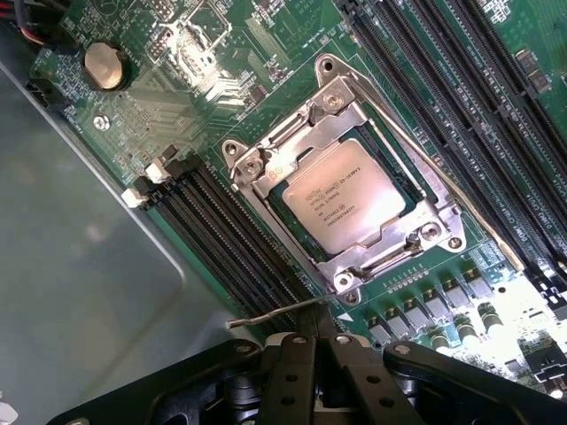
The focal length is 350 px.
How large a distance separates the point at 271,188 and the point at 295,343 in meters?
0.07

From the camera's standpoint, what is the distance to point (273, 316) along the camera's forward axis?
190 mm

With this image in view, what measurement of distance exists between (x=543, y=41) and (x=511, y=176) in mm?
48

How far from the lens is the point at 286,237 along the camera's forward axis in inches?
6.69

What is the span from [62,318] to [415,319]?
0.493 ft

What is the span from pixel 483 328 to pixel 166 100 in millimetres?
185

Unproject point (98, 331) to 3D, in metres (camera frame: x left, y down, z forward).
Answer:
(0.072, 0.045, 0.136)

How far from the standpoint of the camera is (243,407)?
9.9 centimetres

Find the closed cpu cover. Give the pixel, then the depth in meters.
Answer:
(376,252), 0.158 meters

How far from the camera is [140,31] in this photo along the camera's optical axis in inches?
6.04

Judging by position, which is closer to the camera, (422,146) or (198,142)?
(422,146)

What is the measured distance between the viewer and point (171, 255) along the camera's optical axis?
187 mm

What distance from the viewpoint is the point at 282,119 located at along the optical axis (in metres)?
0.15

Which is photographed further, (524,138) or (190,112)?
(190,112)

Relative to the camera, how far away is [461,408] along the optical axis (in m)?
0.08

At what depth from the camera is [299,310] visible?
17.7cm

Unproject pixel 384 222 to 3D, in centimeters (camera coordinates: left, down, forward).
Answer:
(-4.4, 0.3, 15.1)
